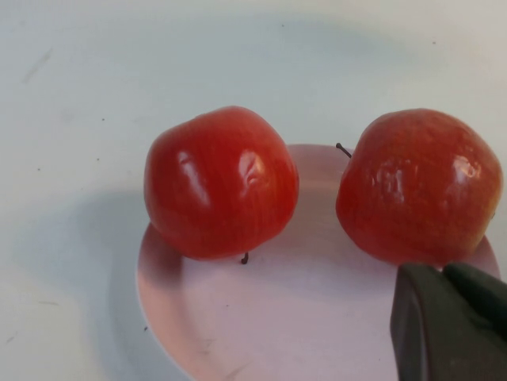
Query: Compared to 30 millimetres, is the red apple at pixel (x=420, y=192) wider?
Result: yes
